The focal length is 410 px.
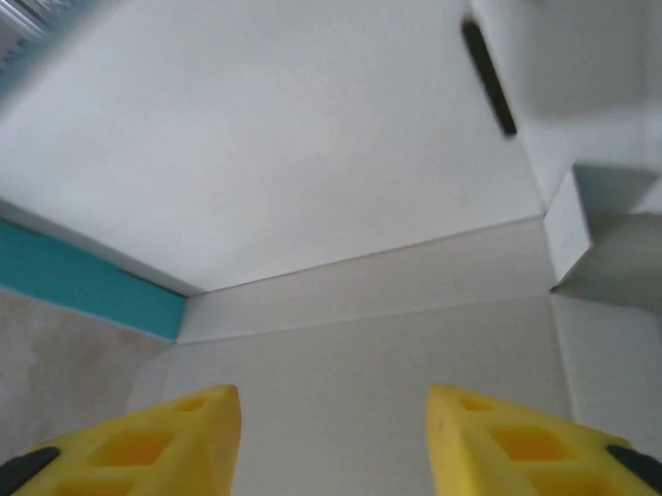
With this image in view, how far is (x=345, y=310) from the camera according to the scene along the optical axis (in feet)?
0.574

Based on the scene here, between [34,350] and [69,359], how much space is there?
2.57 inches

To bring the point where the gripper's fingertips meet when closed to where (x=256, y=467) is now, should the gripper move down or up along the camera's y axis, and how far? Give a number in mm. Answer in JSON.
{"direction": "down", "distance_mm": 52}

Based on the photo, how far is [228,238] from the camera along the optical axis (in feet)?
0.596

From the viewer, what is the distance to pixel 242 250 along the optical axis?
190 mm

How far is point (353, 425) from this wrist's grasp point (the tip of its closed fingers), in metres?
0.063

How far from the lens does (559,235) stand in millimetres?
138

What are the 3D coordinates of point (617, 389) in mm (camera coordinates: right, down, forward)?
(80, 38, 112)

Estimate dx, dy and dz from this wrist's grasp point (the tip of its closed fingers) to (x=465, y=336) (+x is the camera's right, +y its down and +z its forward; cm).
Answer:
(4.6, -0.6, 4.8)

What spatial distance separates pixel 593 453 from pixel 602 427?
0.200 ft

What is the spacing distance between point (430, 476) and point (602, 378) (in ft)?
0.194

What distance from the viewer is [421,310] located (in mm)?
155

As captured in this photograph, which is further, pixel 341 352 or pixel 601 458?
pixel 341 352

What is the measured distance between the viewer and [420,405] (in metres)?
0.140

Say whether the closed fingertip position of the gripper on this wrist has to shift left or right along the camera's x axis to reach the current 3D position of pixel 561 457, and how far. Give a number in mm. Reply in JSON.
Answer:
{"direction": "right", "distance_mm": 37}

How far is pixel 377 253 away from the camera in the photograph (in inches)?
7.07

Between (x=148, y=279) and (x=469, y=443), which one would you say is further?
(x=148, y=279)

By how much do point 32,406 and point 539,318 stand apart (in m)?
0.331

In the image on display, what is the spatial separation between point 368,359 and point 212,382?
0.086m

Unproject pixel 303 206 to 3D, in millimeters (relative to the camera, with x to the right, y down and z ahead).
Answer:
(-11, -18, 159)

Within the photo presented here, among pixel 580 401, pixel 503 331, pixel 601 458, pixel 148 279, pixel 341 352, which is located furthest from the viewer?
pixel 148 279

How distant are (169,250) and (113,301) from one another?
0.042 m

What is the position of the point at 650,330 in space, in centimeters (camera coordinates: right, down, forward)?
(9.0, 2.2, 11.4)

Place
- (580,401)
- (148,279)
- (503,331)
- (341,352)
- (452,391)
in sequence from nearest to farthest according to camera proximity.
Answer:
1. (452,391)
2. (580,401)
3. (503,331)
4. (341,352)
5. (148,279)

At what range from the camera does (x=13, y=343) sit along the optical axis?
35.4 centimetres

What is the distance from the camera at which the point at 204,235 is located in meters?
0.180

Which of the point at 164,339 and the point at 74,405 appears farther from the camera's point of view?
the point at 74,405
